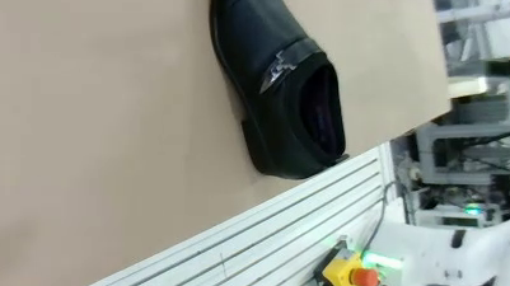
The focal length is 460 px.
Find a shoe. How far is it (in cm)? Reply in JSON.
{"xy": [281, 74], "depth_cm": 44.4}
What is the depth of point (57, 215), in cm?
37.7
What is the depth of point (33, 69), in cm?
35.8
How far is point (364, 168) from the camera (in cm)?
91.9
